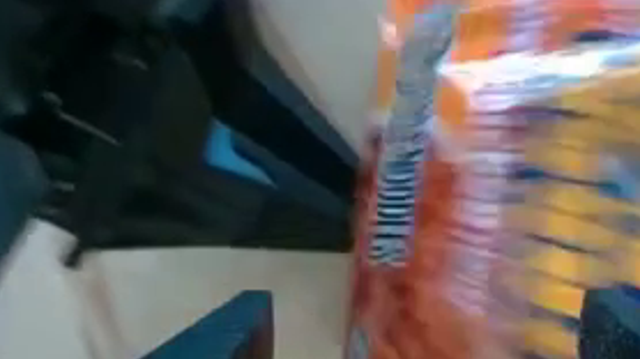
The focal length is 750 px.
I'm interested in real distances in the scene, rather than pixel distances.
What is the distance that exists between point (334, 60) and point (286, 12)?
0.031 meters

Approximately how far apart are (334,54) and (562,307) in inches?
4.94

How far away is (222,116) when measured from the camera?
187mm

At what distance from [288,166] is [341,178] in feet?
0.063

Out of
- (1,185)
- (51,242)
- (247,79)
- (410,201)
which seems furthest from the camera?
(51,242)

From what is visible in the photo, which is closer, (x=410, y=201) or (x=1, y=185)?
(x=1, y=185)

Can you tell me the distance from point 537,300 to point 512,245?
0.013m

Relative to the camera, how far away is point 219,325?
0.297ft

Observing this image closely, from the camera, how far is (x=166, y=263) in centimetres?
27.2

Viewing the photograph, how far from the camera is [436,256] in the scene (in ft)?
0.557

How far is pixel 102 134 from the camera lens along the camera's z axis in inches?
6.73

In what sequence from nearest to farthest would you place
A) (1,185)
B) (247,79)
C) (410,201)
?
1. (1,185)
2. (410,201)
3. (247,79)

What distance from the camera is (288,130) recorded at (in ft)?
0.675

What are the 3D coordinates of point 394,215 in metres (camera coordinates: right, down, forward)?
(0.018, 0.009, 0.176)

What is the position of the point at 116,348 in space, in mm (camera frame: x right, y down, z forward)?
(-74, 62, 278)

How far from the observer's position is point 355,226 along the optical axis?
0.204m

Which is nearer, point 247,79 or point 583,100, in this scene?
point 583,100

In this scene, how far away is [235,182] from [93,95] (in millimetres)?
43

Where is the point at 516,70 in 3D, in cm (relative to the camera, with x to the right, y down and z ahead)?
(4.4, -2.4, 16.4)

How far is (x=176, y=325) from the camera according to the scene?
0.263m

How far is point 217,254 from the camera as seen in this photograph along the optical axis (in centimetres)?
25.9

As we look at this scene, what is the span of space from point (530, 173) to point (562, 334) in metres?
0.035
